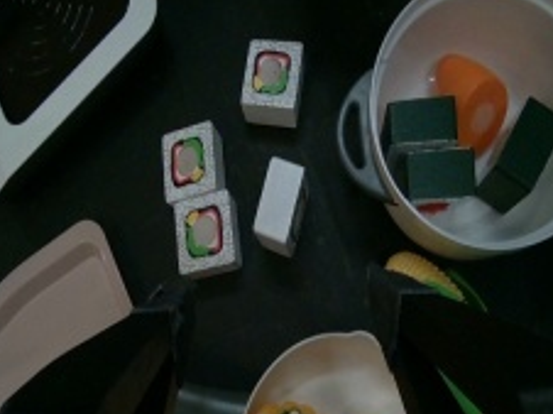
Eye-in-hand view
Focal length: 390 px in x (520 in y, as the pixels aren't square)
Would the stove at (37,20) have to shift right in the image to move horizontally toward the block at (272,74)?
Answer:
Yes
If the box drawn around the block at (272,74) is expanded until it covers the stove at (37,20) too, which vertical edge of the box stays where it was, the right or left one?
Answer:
Right
